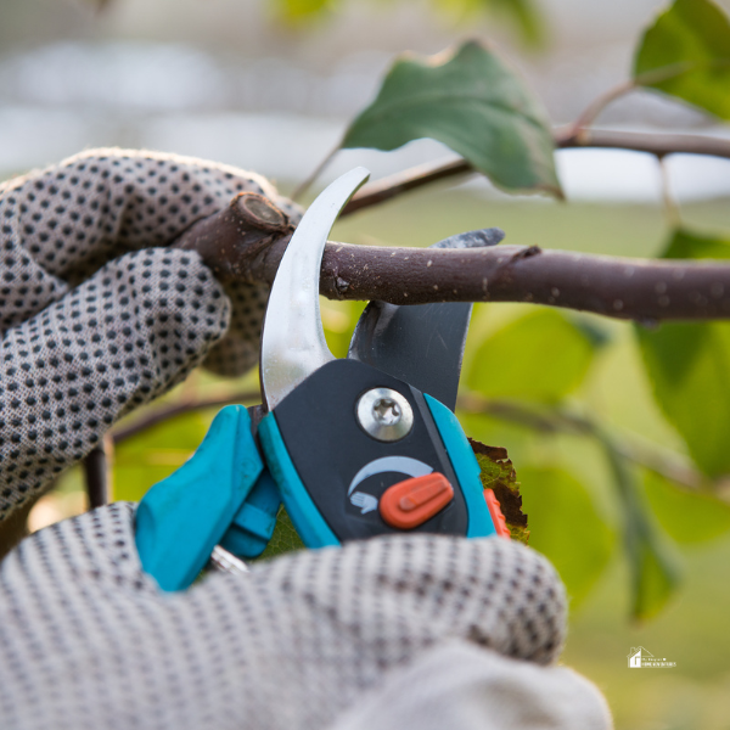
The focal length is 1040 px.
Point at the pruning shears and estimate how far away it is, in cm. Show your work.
Position in the image: (326, 431)
Endpoints: (162, 588), (465, 303)
Size in pixels = sqrt((465 - 162)**2 + (588 - 303)**2) = 416 px
Actual size ~ 10.4 cm
Depth = focal length * actual size / size in pixels = 1040 * 10.4 / 416 = 26.0 cm
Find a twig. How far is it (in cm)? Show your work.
Position in the image: (520, 280)
Endpoints: (253, 265), (728, 291)
Size in pixels = sqrt((728 - 253)**2 + (291 - 265)**2) = 476 px
Actual size ~ 11.4 cm
Depth = focal length * actual size / size in pixels = 1040 * 11.4 / 476 = 24.9 cm
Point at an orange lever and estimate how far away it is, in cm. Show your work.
Position in the image: (415, 500)
Endpoints: (381, 516), (450, 484)
Size in pixels = sqrt((450 - 381)**2 + (516 - 484)**2) = 76 px
Actual size ~ 1.8 cm
Depth = focal length * actual size / size in pixels = 1040 * 1.8 / 76 = 24.6 cm
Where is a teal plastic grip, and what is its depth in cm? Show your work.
Position in the image: (198, 500)
Endpoints: (152, 576), (247, 413)
Size in pixels = sqrt((247 - 152)**2 + (576 - 413)**2) = 189 px
Actual size ~ 4.5 cm
Depth = focal length * actual size / size in pixels = 1040 * 4.5 / 189 = 24.8 cm
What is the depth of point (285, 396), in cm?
26.7
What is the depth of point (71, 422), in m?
0.298
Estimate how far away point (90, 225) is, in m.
0.322
